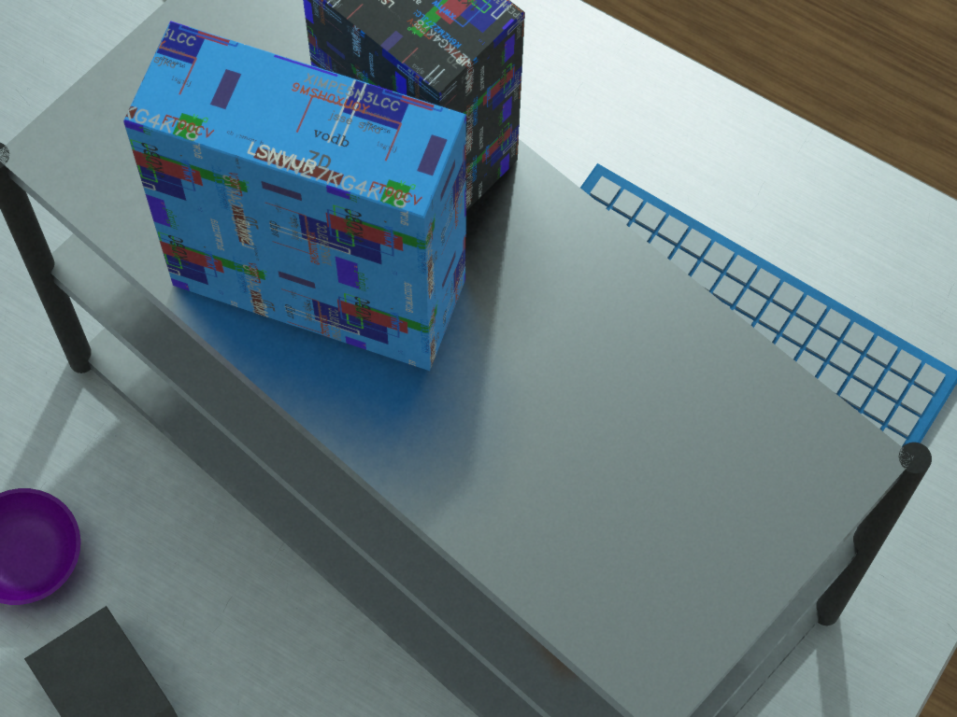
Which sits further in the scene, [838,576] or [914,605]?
[914,605]

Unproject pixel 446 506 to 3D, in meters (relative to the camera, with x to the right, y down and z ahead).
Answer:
(-0.017, 0.080, 1.184)

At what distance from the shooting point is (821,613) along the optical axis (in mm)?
1467

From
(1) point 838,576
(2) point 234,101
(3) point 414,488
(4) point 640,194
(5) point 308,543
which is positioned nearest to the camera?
(2) point 234,101

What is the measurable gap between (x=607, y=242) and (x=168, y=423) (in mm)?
413

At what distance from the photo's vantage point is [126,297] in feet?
4.564

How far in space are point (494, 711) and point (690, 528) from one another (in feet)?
1.042

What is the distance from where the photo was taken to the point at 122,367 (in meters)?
1.535

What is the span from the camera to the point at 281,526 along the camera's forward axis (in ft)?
4.896

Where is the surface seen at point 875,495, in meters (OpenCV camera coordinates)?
(0.214, 0.074, 1.188)

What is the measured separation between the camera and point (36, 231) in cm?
134.6

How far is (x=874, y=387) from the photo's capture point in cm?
153.5

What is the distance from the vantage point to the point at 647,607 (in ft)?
3.817

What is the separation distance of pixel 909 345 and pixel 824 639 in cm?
22.0

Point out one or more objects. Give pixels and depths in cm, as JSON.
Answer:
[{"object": "box", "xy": [303, 192], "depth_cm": 105.3}]

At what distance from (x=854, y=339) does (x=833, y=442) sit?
0.359 m

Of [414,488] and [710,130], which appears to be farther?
[710,130]

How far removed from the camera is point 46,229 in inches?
62.67
